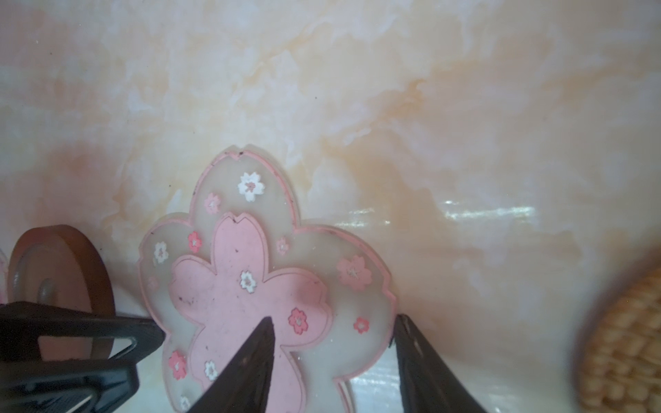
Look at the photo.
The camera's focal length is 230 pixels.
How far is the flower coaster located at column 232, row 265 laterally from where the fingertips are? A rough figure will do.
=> 5 cm to the left
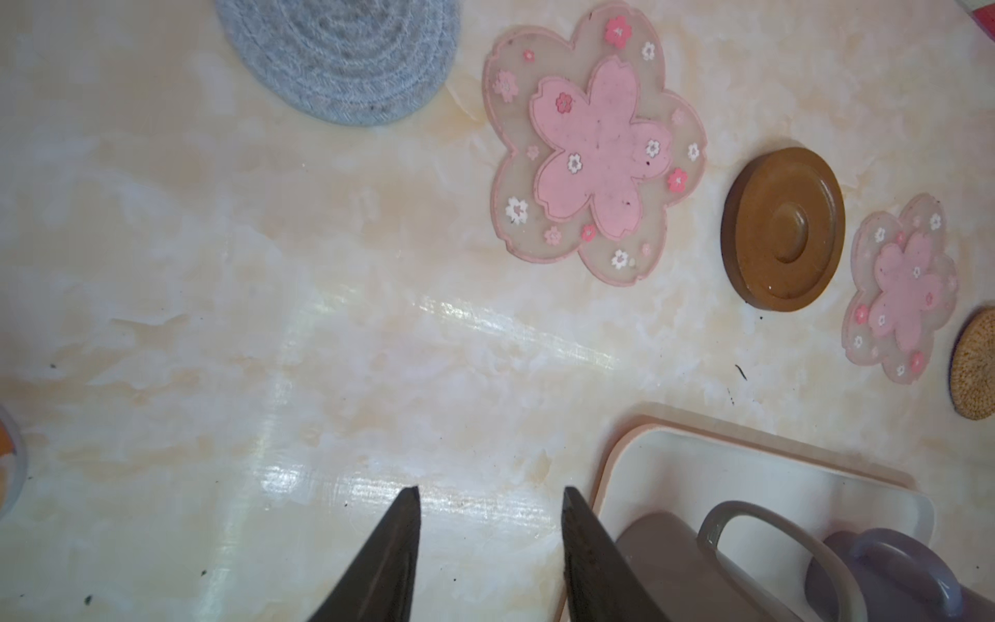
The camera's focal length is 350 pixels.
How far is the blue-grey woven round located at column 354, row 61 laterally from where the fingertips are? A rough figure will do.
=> 7 cm to the left
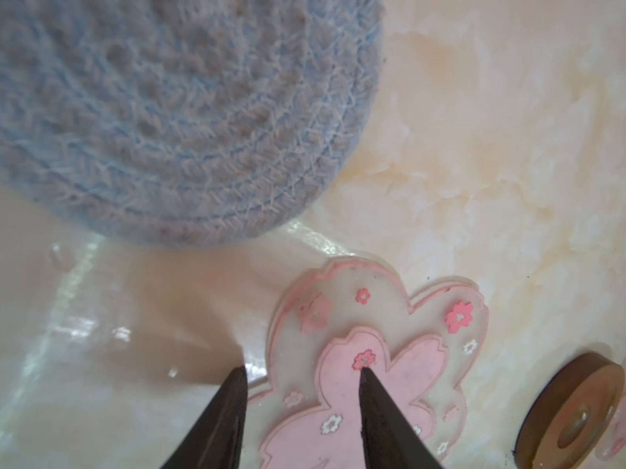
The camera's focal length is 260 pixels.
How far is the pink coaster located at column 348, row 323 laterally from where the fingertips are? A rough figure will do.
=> 2 cm to the right
